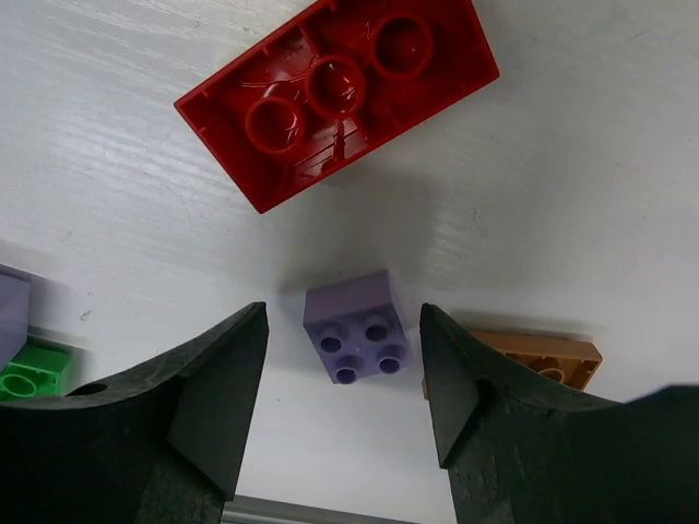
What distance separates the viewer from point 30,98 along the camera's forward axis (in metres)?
0.120

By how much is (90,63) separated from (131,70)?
0.036 feet

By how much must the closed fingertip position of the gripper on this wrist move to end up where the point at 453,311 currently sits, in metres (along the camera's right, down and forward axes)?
(0.042, 0.001, 0.016)

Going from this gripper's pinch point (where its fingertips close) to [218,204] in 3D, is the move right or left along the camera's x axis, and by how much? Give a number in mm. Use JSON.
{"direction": "left", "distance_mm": 40}

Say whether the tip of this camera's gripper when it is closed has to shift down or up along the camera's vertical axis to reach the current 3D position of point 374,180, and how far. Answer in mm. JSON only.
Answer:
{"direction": "up", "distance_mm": 44}

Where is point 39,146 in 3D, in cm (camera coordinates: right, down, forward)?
(-9.6, -3.4, 12.8)

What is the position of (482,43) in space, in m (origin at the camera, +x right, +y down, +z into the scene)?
(0.026, -0.046, 0.091)

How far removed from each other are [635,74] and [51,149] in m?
0.172

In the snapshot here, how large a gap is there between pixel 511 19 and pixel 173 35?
0.294ft

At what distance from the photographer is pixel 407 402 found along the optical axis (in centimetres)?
19.3

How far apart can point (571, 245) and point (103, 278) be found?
0.168 meters

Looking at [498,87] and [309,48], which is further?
[498,87]

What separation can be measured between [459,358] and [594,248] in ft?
0.287

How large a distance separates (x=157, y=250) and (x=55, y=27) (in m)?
0.069

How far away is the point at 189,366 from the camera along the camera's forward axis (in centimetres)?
8.9

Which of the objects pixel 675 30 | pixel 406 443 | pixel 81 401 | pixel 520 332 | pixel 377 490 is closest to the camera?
pixel 81 401

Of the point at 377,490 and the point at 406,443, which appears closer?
the point at 406,443

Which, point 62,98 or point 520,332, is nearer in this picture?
point 62,98

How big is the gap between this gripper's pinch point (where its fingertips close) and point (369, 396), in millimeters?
60

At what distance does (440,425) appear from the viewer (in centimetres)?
11.0

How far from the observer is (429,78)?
0.094 meters

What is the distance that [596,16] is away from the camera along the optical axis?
112 mm

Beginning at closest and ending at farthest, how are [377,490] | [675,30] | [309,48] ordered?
1. [309,48]
2. [675,30]
3. [377,490]

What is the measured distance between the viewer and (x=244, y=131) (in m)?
0.100

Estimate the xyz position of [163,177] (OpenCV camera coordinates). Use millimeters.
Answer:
(-61, -26, 134)

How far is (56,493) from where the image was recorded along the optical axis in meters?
0.052

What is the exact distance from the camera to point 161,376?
83mm
